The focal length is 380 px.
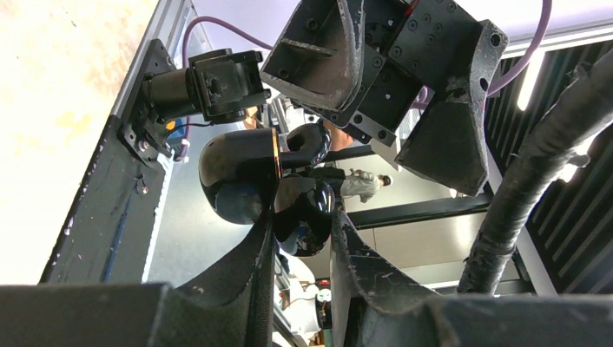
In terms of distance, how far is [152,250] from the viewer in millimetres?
443

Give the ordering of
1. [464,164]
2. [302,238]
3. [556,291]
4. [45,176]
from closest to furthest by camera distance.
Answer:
1. [302,238]
2. [464,164]
3. [45,176]
4. [556,291]

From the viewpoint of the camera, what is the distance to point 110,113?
418 millimetres

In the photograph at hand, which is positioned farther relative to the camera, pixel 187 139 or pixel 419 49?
pixel 187 139

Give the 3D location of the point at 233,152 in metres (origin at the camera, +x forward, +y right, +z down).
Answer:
(0.129, -0.025, -0.007)

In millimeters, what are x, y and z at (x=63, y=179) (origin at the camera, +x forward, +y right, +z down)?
(330, -216, 5)

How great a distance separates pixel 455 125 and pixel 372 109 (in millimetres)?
60

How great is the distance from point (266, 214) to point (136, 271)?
0.329m

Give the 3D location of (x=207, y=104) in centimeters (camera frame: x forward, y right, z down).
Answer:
(44.9, -12.0, -8.3)

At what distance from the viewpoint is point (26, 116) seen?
30.0 cm

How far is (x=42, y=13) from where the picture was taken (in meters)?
0.334

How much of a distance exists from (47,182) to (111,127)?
0.114 m

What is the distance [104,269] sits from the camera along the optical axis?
36.1 cm

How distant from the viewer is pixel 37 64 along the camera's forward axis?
0.319 m

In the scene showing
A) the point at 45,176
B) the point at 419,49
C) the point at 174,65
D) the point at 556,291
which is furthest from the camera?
the point at 556,291

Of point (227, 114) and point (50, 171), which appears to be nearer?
point (50, 171)

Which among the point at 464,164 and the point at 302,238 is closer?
the point at 302,238

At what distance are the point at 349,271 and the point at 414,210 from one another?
183.41 inches

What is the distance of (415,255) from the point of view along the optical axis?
4.477 meters

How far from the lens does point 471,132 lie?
0.607 feet

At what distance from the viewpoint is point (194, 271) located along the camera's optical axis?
550mm

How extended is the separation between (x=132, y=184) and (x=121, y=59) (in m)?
0.156

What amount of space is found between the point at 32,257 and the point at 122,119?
18.9 cm
